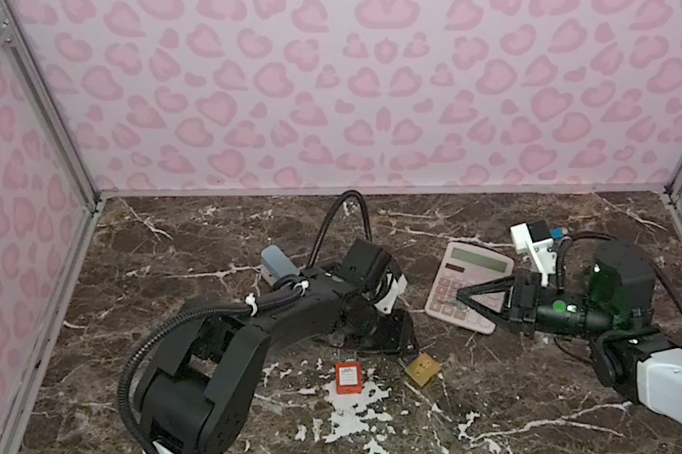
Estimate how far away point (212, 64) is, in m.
1.049
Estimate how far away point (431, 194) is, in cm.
122.5
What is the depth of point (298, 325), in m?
0.680
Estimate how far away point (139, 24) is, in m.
0.990
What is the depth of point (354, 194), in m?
0.890
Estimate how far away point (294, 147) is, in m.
1.185
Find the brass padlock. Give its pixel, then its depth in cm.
(422, 368), 96.8 cm
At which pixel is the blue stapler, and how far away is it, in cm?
(277, 265), 104.4 cm
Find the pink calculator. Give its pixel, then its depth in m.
(464, 266), 1.080 m
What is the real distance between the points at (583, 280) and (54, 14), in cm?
88.4
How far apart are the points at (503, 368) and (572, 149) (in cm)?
47.6
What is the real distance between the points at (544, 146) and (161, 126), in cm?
72.9
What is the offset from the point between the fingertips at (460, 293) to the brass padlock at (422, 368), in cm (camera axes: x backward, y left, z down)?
-16.5, 2.9, 13.2
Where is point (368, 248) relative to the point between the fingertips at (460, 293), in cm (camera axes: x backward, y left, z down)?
-3.3, 11.8, -5.8
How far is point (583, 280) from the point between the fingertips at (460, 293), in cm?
15.2
